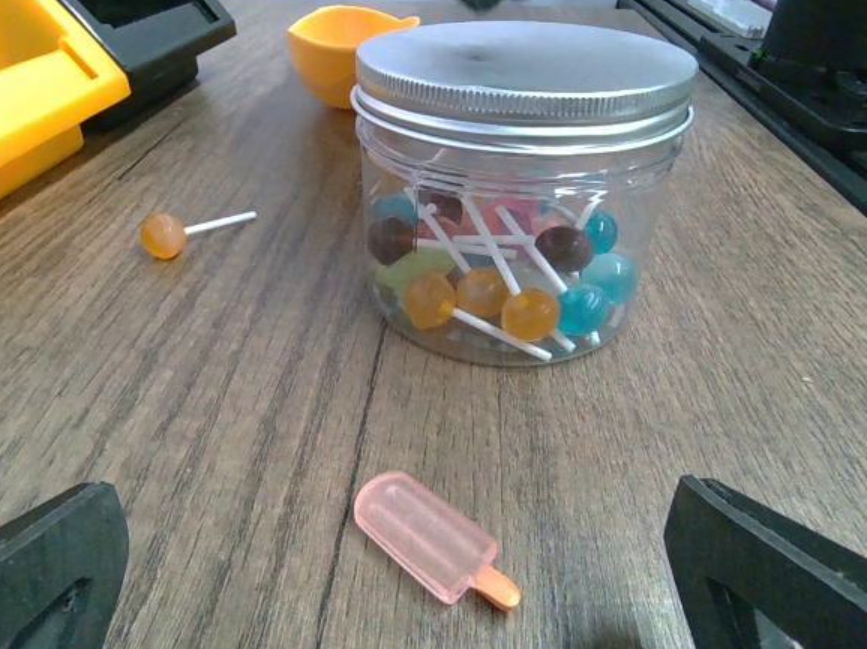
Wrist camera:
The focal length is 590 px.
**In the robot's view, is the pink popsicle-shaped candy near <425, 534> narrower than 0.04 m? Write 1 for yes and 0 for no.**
1

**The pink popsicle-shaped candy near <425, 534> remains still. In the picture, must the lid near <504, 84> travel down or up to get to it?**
Down

